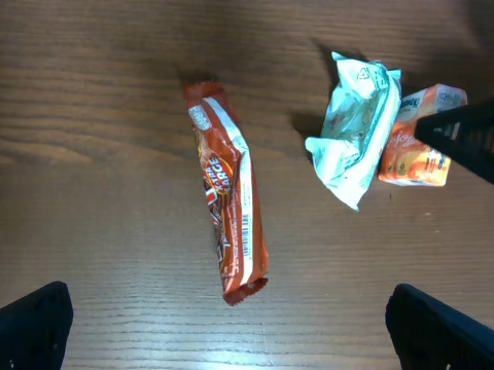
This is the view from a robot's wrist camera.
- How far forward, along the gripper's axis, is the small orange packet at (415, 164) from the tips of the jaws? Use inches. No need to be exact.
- Approx. 6 in.
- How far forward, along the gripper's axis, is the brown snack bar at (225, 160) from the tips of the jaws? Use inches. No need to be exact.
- Approx. 7 in.
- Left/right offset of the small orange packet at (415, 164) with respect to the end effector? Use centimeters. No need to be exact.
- Roughly 14 cm to the right.
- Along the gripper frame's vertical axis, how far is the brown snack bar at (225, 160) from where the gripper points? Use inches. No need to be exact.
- Shift 1 in down.
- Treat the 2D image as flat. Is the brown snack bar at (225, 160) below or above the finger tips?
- In the 2D image, the brown snack bar at (225, 160) is above the finger tips.
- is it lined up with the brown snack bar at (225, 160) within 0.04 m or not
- yes
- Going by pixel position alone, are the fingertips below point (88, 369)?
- No.
